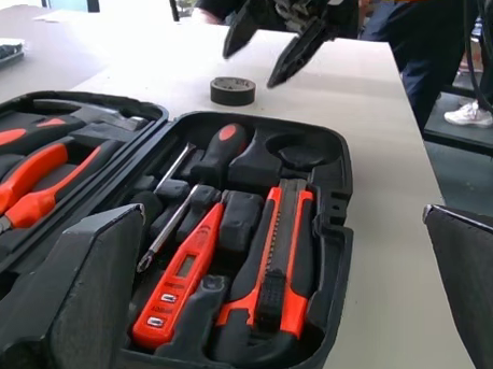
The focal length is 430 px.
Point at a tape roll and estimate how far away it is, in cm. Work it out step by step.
Location: (234, 90)
Edge pixels: (210, 91), (255, 91)
Apparent size = 255 - 210 = 45 px
Physical size ≈ 5.0 cm
Distance from the camera = focal length · physical size / apparent size = 430 · 5.0 / 45 = 47.8 cm
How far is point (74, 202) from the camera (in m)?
0.237
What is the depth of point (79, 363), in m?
0.066
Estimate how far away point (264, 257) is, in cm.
22.0
